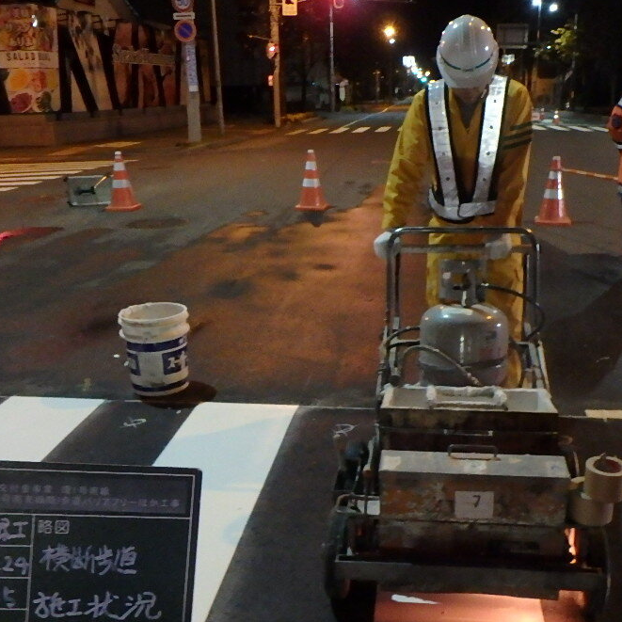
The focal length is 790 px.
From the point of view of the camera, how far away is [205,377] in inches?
236

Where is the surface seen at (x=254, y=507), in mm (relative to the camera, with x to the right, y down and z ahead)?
(-291, 1019, 4091)

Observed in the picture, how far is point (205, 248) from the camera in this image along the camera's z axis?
1043 cm

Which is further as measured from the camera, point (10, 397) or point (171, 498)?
point (10, 397)

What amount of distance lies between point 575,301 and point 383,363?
15.4 feet

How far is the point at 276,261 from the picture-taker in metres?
9.70

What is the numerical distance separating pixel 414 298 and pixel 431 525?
5370 millimetres

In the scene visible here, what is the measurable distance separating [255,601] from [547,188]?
10.1 meters

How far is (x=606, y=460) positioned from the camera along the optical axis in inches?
104

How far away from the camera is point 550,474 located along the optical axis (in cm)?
265

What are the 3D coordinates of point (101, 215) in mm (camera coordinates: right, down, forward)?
(-3486, -1578, 13462)

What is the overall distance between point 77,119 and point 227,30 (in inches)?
1147

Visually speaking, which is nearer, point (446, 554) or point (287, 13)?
point (446, 554)

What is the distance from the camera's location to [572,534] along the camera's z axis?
3035 mm

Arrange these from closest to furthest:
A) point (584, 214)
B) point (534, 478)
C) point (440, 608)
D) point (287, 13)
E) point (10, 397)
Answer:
1. point (534, 478)
2. point (440, 608)
3. point (10, 397)
4. point (584, 214)
5. point (287, 13)

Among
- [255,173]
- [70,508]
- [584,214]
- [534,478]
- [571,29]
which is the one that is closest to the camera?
[70,508]

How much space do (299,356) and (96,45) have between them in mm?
28495

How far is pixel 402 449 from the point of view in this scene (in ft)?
9.61

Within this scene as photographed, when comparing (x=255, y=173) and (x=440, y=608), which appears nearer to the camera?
(x=440, y=608)

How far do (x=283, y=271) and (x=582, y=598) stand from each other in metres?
6.32

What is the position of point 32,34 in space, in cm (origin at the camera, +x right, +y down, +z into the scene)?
(-907, -902, 2669)

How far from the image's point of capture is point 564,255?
9.75 meters

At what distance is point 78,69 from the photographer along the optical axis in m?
29.9
